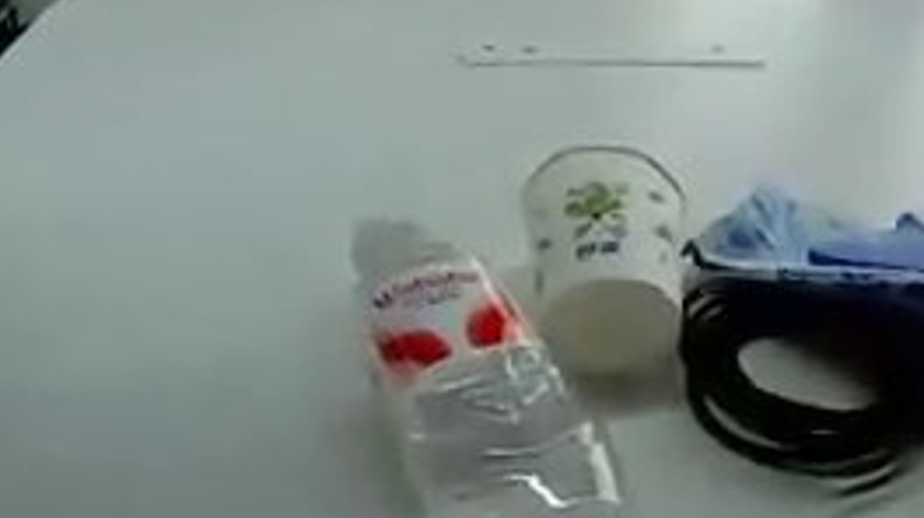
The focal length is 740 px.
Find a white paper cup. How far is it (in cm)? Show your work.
Location: (607, 208)
Edges: (603, 148), (603, 372)
Apparent span = 372 − 148 = 224 px
Actual span ≈ 9.4 cm
Depth = focal length × actual span / apparent span = 740 × 9.4 / 224 = 31.1 cm
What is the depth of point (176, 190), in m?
0.381
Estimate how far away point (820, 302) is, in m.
0.329
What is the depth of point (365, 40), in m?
0.614
